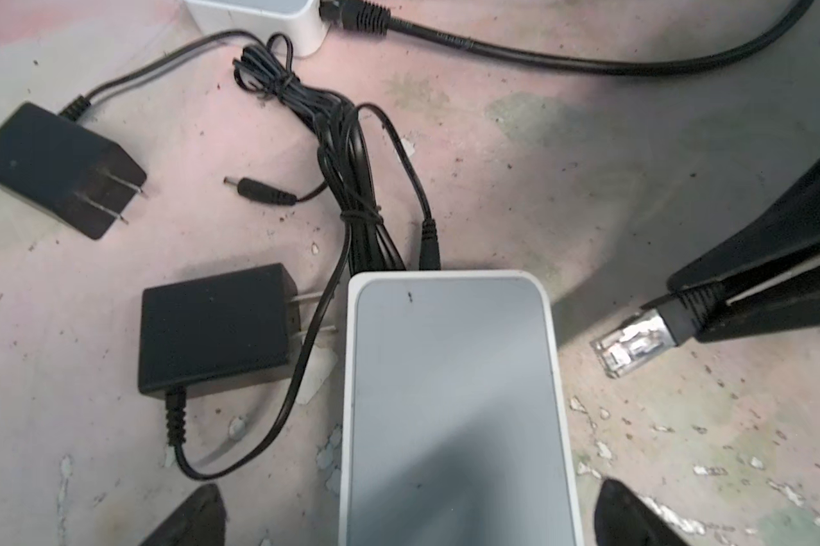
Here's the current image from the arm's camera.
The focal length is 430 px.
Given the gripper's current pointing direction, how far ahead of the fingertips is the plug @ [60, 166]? Still 0.109 metres.
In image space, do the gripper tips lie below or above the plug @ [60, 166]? In the frame, the gripper tips are below the plug @ [60, 166].
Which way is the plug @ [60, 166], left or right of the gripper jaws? Pretty sure it's left.
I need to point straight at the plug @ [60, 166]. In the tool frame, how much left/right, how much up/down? Move 0.135 metres to the left and 0.039 metres up.
